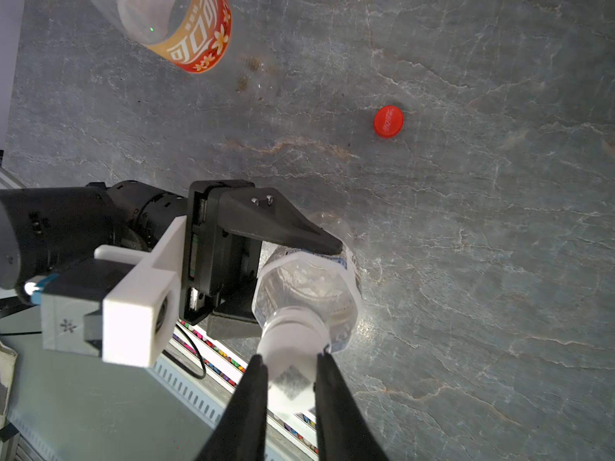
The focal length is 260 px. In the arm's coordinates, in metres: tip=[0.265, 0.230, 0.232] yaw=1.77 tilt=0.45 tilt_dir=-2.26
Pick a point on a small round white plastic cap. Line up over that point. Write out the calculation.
Small round white plastic cap: pixel (295, 337)
Going straight down, the gripper lands at: (290, 371)
Error right in the image ~ 0.000 m
Error up in the image ~ 0.008 m
Image right, in the arm's axes = (cos(yaw), sin(yaw)) = (cos(1.77), sin(1.77)) = (-0.198, 0.980)
Image up, in the arm's axes = (-sin(yaw), cos(yaw)) = (-0.980, -0.198)
Move = error right * image right + error up * image up = 0.000 * (-0.198, 0.980) + 0.008 * (-0.980, -0.198) = (-0.008, -0.002) m
Goal = tip + move = (0.265, 0.230) + (-0.008, -0.002) = (0.257, 0.228) m
Distance to move = sqrt((-0.008)**2 + (-0.002)**2) = 0.008 m
Lined up before moving (within 0.02 m)? 0.008 < 0.02, so yes
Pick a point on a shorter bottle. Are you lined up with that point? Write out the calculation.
Shorter bottle: pixel (326, 296)
Going straight down, the gripper lands at: (290, 371)
Error right in the image ~ 0.005 m
Error up in the image ~ 0.008 m
Image right, in the arm's axes = (cos(yaw), sin(yaw)) = (cos(1.77), sin(1.77)) = (-0.198, 0.980)
Image up, in the arm's axes = (-sin(yaw), cos(yaw)) = (-0.980, -0.198)
Move = error right * image right + error up * image up = 0.005 * (-0.198, 0.980) + 0.008 * (-0.980, -0.198) = (-0.009, 0.003) m
Goal = tip + move = (0.265, 0.230) + (-0.009, 0.003) = (0.256, 0.233) m
Distance to move = sqrt((-0.009)**2 + 0.003**2) = 0.009 m
Lined up (within 0.02 m)? 0.009 < 0.02, so yes
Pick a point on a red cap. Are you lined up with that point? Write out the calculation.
Red cap: pixel (390, 119)
Going straight down, the gripper lands at: (290, 371)
Error right in the image ~ 0.042 m
Error up in the image ~ 0.131 m
Image right, in the arm's axes = (cos(yaw), sin(yaw)) = (cos(1.77), sin(1.77)) = (-0.198, 0.980)
Image up, in the arm's axes = (-sin(yaw), cos(yaw)) = (-0.980, -0.198)
Move = error right * image right + error up * image up = 0.042 * (-0.198, 0.980) + 0.131 * (-0.980, -0.198) = (-0.137, 0.015) m
Goal = tip + move = (0.265, 0.230) + (-0.137, 0.015) = (0.128, 0.245) m
Distance to move = sqrt((-0.137)**2 + 0.015**2) = 0.138 m
Lined up (within 0.02 m)? 0.138 >= 0.02, so no
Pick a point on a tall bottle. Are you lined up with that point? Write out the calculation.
Tall bottle: pixel (195, 32)
Going straight down, the gripper lands at: (290, 371)
Error right in the image ~ -0.091 m
Error up in the image ~ 0.160 m
Image right, in the arm's axes = (cos(yaw), sin(yaw)) = (cos(1.77), sin(1.77)) = (-0.198, 0.980)
Image up, in the arm's axes = (-sin(yaw), cos(yaw)) = (-0.980, -0.198)
Move = error right * image right + error up * image up = -0.091 * (-0.198, 0.980) + 0.160 * (-0.980, -0.198) = (-0.139, -0.121) m
Goal = tip + move = (0.265, 0.230) + (-0.139, -0.121) = (0.126, 0.109) m
Distance to move = sqrt((-0.139)**2 + (-0.121)**2) = 0.184 m
Lined up (within 0.02 m)? 0.184 >= 0.02, so no
